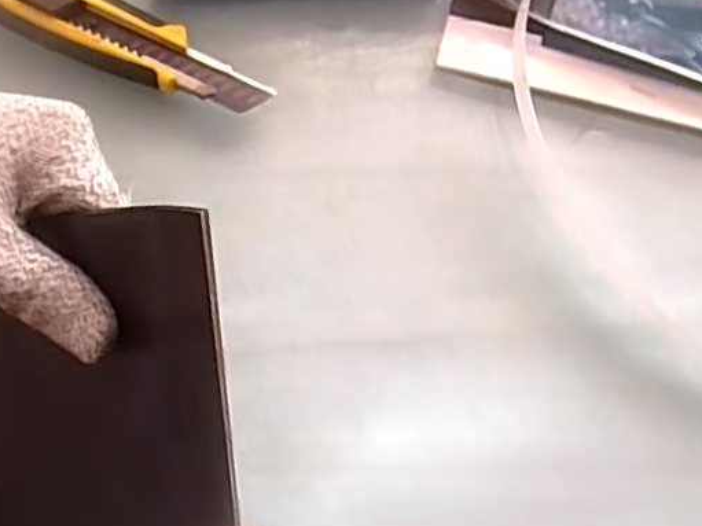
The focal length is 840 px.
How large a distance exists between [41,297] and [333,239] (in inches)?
6.30

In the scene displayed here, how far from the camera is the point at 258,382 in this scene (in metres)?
0.37

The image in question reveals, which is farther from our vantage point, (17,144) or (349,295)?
(349,295)

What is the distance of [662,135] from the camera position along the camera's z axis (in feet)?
1.35

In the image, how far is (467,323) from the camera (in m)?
0.38

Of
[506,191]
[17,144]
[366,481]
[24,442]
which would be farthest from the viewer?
[24,442]

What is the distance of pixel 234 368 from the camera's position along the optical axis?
0.37 m

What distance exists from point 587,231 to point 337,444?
5.91 inches

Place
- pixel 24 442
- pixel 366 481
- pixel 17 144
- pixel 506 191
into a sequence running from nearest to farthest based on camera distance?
pixel 17 144
pixel 366 481
pixel 506 191
pixel 24 442

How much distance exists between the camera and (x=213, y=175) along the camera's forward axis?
390mm

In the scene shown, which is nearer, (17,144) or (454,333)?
(17,144)

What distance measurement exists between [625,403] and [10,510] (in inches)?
13.43

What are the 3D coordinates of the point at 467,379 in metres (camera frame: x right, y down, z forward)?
(0.050, 0.051, 0.375)

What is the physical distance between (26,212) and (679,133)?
0.998ft

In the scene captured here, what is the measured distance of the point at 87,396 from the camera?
0.49 metres

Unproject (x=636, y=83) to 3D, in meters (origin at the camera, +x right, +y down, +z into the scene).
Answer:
(0.135, -0.086, 0.412)

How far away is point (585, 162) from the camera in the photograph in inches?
15.99

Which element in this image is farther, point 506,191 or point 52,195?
point 506,191

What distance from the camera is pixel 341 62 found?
408 mm

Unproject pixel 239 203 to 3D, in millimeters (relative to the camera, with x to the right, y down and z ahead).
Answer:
(-52, -27, 386)

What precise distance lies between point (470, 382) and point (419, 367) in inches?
0.90

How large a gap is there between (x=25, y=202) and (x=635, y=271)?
0.27 m

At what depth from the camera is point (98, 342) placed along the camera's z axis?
0.25m
